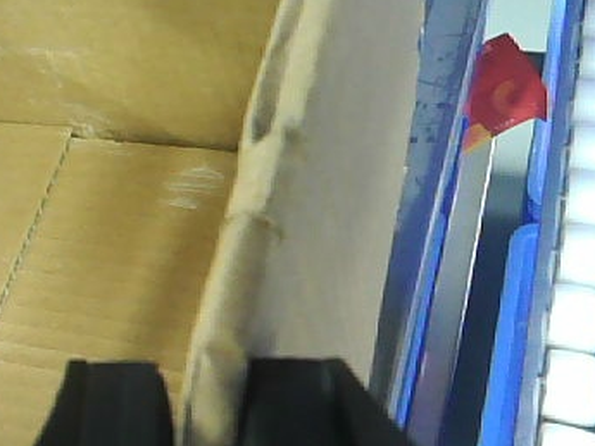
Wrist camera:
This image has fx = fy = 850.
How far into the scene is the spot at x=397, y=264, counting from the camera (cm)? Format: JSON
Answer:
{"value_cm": 37.4}
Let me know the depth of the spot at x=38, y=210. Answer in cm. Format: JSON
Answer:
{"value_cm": 36.4}
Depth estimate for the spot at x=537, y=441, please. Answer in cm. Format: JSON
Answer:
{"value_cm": 38.1}
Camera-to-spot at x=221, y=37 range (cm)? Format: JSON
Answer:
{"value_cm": 31.4}
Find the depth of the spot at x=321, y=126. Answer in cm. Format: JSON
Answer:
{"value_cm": 12.9}
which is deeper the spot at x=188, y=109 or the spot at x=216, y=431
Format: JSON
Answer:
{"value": "spot at x=188, y=109"}
